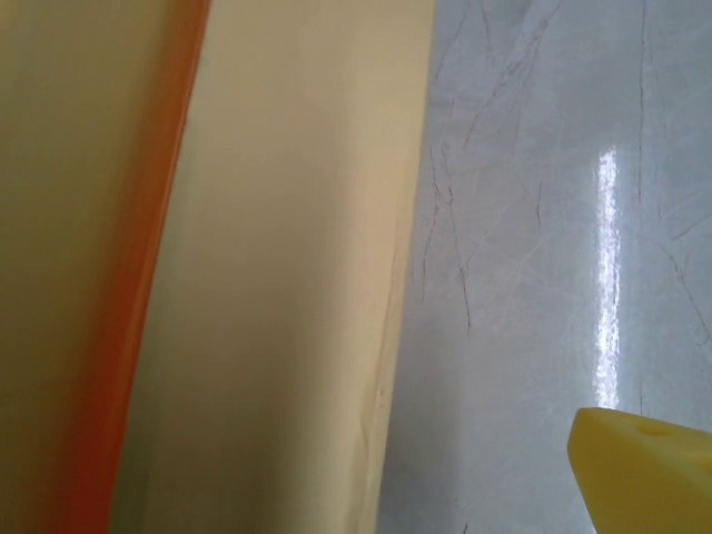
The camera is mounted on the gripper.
Q1. 0.3m — is the spot at (706, 339) closer than that to the camera? Reply YES or NO.
A1. YES

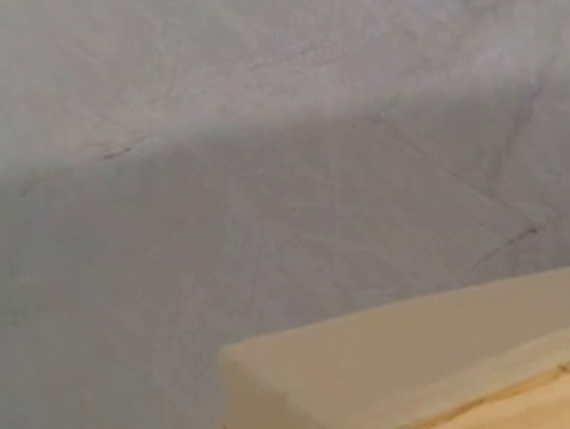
Q2. 0.4m — is the spot at (503, 77) closer than that to the camera? Reply YES or NO.
A2. YES

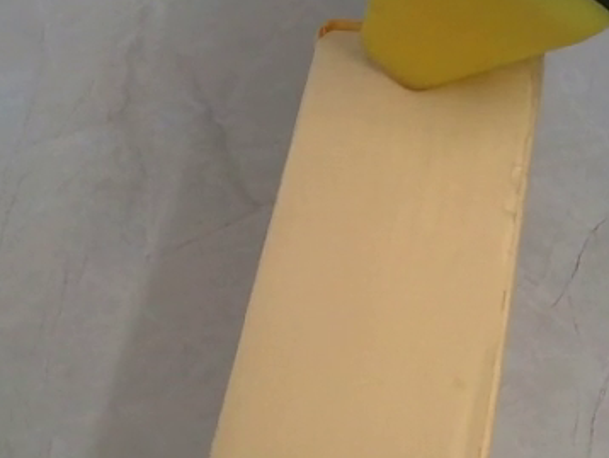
Q3. 0.18m — is the spot at (387, 169) closer than that to the camera? Reply YES or NO.
A3. YES

